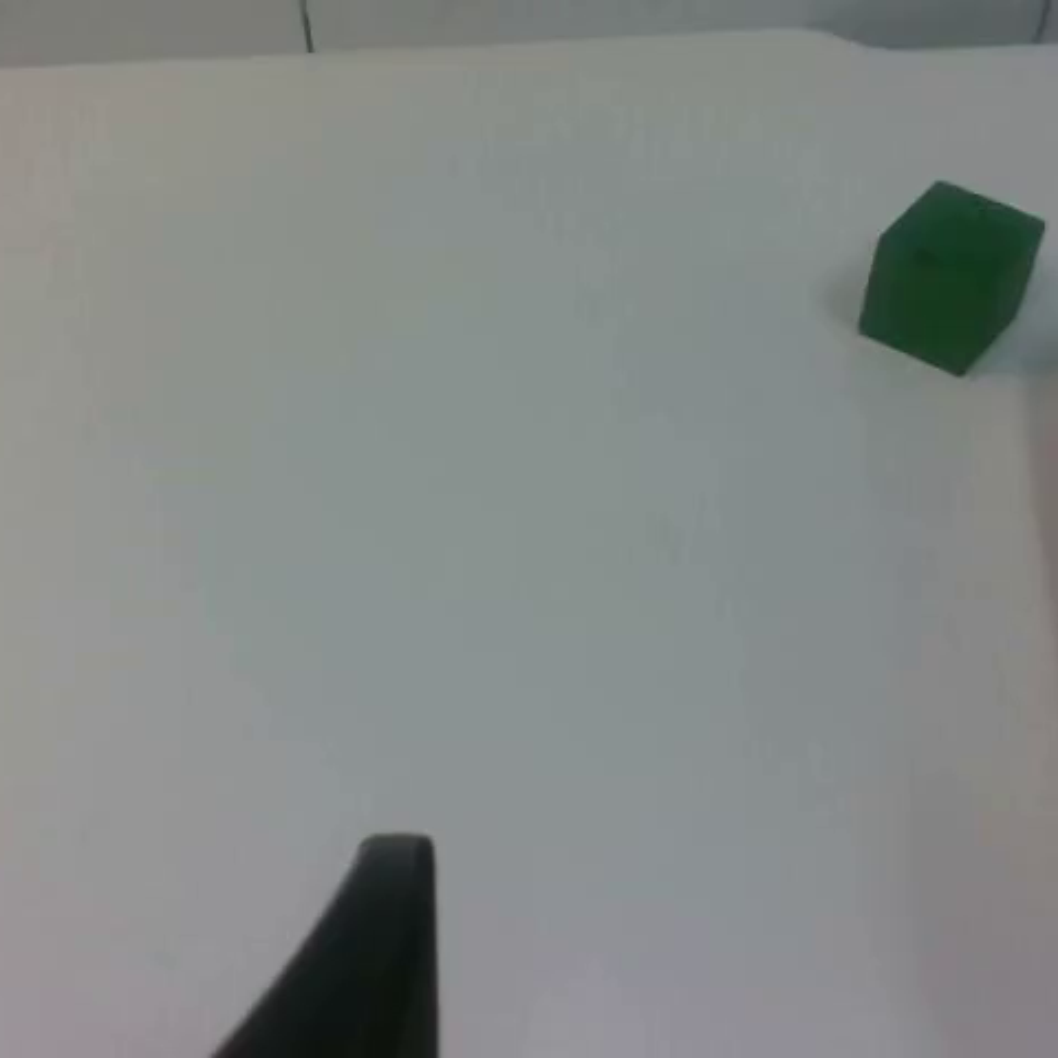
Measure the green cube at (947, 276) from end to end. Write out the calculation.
Actual size ≈ 6.7 cm
Edge pixels: (916, 356), (979, 196)
Size in the image = sqrt((979 - 916)^2 + (356 - 196)^2) = 172 px
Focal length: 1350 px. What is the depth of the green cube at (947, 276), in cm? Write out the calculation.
Depth = focal length * actual size / size in the image = 1350 * 6.7 / 172 = 52.6 cm
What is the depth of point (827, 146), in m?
0.67
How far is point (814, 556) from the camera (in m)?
0.51
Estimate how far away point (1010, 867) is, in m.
0.42
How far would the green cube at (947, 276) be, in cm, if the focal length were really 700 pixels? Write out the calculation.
Depth = focal length * actual size / size in the image = 700 * 6.7 / 172 = 27.3 cm
